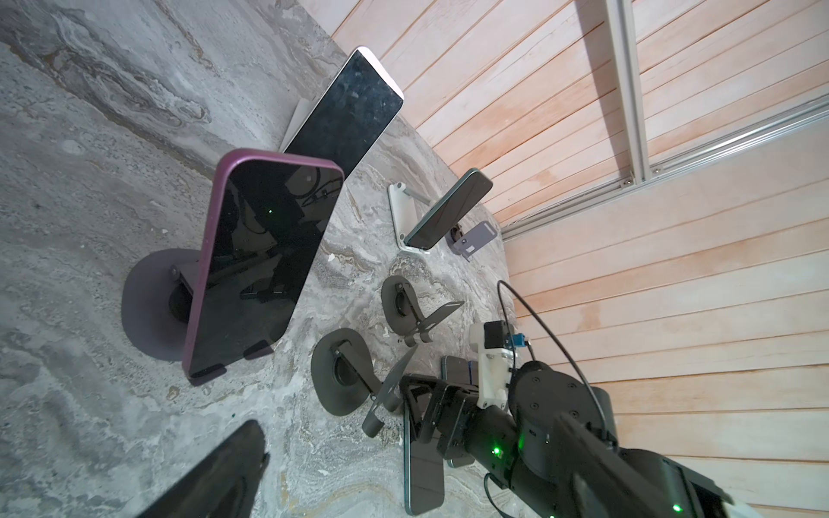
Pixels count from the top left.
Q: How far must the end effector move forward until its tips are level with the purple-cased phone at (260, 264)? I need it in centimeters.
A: 9.1
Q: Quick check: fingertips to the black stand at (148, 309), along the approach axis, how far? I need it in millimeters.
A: 114
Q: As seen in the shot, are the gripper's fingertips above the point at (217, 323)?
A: no
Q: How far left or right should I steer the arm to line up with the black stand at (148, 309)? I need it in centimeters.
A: left: 18.3
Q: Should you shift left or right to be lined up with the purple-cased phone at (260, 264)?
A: left
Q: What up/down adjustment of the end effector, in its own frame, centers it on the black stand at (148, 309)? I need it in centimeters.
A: down: 3.1
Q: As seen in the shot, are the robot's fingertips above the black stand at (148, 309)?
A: no
